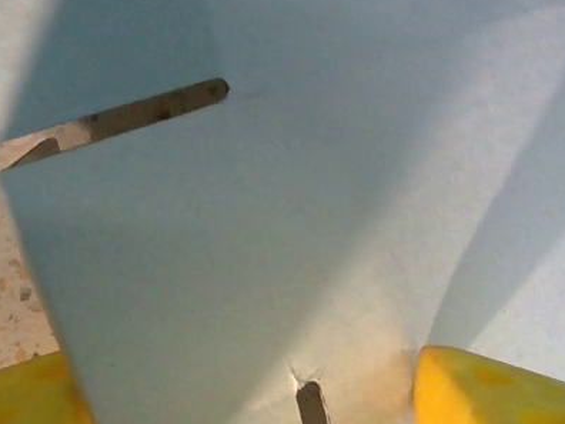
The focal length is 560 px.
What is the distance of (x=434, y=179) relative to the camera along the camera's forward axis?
10.0cm

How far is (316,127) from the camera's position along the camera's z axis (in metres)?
0.09

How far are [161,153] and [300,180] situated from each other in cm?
2.3

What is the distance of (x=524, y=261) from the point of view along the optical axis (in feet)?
0.36

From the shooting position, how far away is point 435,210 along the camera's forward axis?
3.98 inches

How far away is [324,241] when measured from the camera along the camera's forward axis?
9.3 cm

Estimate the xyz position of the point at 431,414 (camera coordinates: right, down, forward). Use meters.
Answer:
(0.023, 0.031, 0.088)

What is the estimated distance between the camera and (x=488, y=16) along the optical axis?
99 mm

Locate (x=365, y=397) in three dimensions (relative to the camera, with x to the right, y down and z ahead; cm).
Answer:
(1.5, 3.3, 10.1)

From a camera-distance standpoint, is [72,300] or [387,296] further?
[387,296]

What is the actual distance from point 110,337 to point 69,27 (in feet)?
0.15

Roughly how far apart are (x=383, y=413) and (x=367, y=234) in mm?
33

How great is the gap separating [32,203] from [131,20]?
0.099 ft

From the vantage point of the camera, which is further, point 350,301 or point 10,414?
point 350,301

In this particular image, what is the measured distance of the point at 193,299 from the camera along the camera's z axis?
0.09 metres

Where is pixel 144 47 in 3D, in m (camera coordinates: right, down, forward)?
(-0.021, -0.025, 0.081)

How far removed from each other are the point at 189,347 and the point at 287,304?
0.02m

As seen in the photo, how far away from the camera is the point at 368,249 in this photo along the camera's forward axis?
97 mm

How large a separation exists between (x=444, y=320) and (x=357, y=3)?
5.9 cm

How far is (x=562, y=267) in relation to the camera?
114 mm
